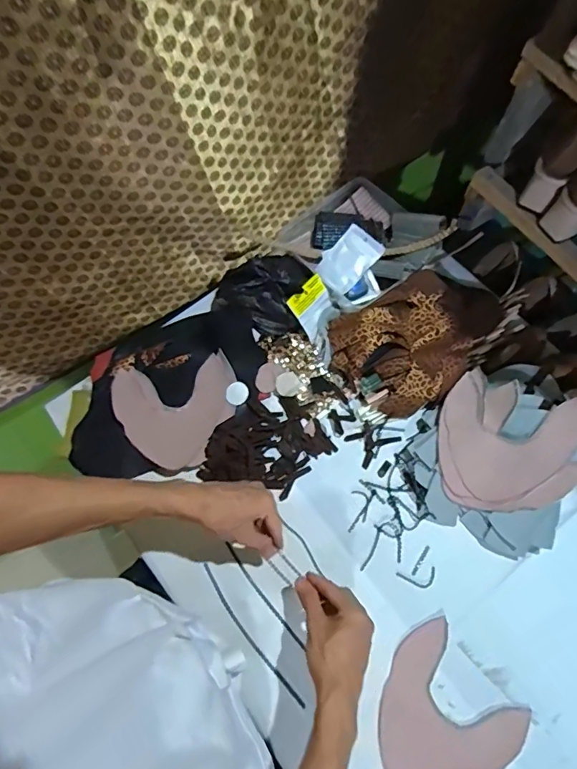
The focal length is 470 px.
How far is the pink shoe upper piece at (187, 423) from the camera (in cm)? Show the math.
Edges: (112, 410), (235, 410)
True size ≈ 18.1 cm
Apparent size = 235 − 112 = 123 px
Distance = focal length × true size / apparent size = 470 × 18.1 / 123 = 69.2 cm
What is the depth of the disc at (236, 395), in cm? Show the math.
Edges: (237, 381), (237, 407)
True size ≈ 4.0 cm
Apparent size = 407 − 381 = 26 px
Distance = focal length × true size / apparent size = 470 × 4.0 / 26 = 72.3 cm
